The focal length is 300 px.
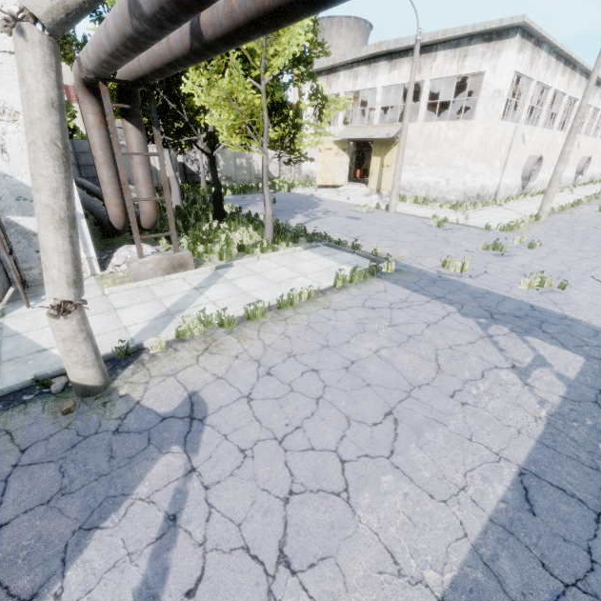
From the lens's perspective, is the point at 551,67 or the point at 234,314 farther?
the point at 551,67

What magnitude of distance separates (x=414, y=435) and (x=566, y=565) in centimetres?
175

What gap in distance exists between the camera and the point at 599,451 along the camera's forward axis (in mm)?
4052

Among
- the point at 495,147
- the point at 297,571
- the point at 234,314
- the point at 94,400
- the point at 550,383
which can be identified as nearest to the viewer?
the point at 297,571

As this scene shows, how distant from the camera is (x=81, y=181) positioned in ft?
65.8

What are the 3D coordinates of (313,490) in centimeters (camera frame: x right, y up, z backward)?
(15, -219, -351)

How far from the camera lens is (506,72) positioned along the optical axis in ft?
59.3

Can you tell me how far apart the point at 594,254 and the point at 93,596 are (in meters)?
17.1

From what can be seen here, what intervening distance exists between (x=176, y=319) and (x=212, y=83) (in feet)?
23.9

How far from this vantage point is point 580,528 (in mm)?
3216

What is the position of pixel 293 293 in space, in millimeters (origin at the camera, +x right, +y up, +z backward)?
(-165, 163, -7508)

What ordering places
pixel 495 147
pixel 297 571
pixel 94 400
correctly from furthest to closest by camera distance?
pixel 495 147 > pixel 94 400 > pixel 297 571

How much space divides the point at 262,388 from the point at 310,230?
1076cm

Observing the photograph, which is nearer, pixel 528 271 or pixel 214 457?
pixel 214 457

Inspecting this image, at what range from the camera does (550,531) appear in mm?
3176

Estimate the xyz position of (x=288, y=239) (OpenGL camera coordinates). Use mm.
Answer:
(-511, 2504, -12543)

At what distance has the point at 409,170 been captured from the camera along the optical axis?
2425 cm

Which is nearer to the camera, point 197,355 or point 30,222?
point 197,355

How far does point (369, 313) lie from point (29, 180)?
8.97 m

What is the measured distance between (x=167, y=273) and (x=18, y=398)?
496 centimetres

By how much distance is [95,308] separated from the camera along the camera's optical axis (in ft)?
23.8

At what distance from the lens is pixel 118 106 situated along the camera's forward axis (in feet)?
23.5

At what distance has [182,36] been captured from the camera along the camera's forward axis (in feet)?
16.2
